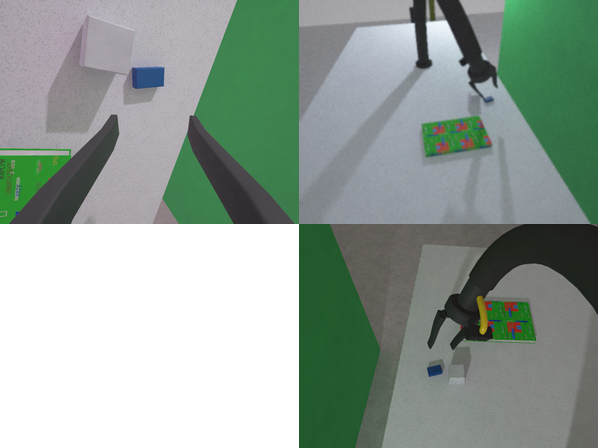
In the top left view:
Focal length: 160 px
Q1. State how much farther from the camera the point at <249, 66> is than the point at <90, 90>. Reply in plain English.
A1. With the point at <90, 90> set to zero depth, the point at <249, 66> sits at 37.5 cm.

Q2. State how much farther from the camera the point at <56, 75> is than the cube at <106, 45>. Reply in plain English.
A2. With the cube at <106, 45> set to zero depth, the point at <56, 75> sits at 2.4 cm.

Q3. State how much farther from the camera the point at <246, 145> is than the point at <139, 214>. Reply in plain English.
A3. With the point at <139, 214> set to zero depth, the point at <246, 145> sits at 24.3 cm.

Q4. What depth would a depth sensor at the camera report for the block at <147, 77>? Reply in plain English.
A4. Relative to the camera, the block at <147, 77> sits at a depth of 18.3 cm.

